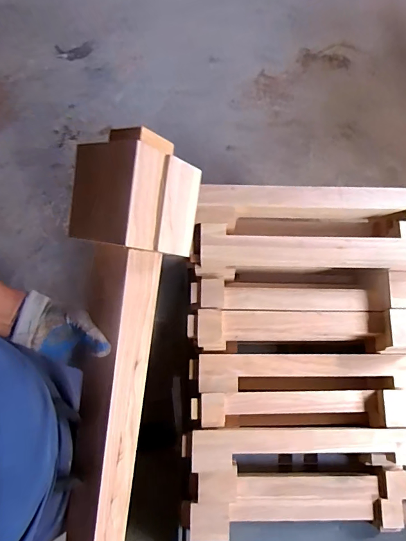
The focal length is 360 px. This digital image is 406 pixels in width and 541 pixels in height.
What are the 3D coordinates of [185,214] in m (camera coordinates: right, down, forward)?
(-0.021, -0.068, 0.474)

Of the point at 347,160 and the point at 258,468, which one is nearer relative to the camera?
the point at 258,468

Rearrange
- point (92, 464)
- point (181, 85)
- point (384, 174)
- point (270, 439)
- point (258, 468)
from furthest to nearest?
point (181, 85)
point (384, 174)
point (258, 468)
point (270, 439)
point (92, 464)

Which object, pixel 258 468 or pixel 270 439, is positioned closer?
pixel 270 439

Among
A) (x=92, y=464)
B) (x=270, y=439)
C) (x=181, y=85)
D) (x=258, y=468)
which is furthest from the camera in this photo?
(x=181, y=85)

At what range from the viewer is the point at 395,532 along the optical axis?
986mm

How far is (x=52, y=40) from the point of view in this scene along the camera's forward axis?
1922 mm

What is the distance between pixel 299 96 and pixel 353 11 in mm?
601

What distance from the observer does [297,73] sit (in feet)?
6.04

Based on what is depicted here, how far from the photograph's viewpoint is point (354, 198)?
3.288ft

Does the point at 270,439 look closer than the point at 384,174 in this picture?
Yes

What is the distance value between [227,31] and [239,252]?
58.19 inches

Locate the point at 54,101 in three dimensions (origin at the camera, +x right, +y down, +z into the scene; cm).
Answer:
(-66.1, -74.4, 178.8)

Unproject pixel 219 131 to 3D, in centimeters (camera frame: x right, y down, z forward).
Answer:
(8.3, -62.3, 174.9)

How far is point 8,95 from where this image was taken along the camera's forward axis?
5.950ft

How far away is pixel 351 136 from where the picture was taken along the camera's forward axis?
169.2cm

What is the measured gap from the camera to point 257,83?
1.83 metres

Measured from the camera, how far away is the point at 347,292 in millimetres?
1050

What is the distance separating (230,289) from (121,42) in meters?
1.52

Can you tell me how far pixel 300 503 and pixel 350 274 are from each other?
741 millimetres

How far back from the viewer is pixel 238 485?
103.5 cm

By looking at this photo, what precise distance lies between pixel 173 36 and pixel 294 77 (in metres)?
0.62

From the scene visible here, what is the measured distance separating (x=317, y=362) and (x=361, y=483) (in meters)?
0.42
